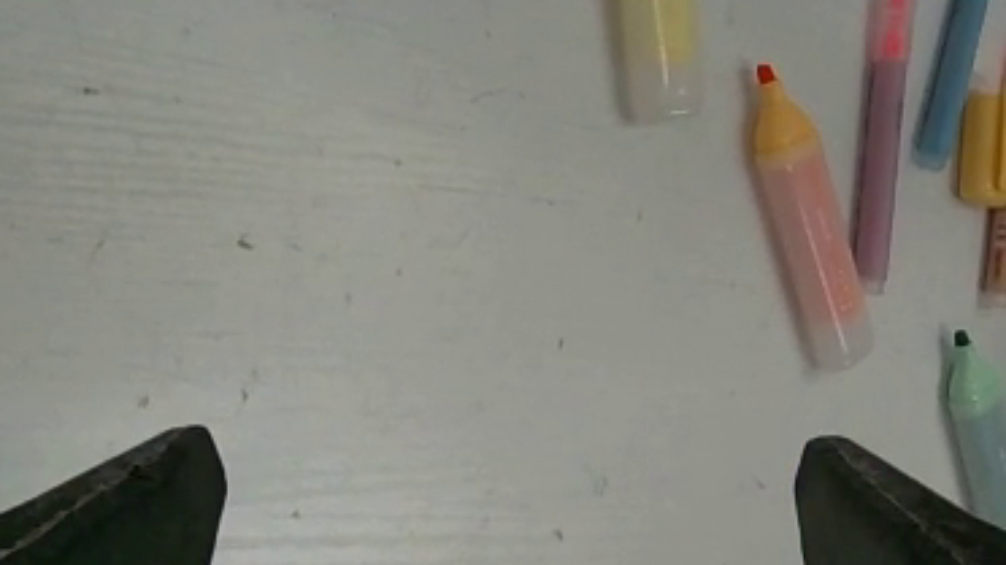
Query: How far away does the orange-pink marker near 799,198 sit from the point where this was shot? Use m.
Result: ~0.335 m.
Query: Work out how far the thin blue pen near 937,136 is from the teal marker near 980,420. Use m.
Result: ~0.107 m.
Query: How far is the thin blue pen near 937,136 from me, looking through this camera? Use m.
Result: ~0.378 m.
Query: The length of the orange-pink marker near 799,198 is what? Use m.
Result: ~0.103 m.
